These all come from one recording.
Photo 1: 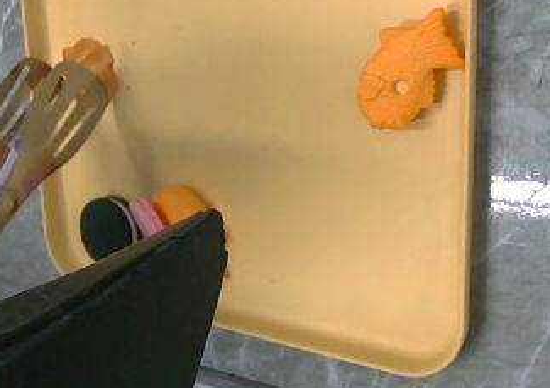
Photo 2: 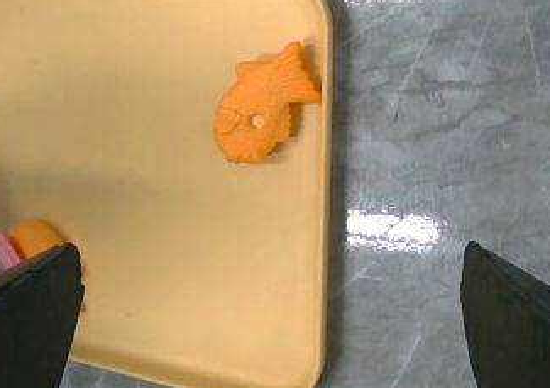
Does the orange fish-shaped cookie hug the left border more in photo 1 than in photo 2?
no
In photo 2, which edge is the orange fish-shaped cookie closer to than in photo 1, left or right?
left
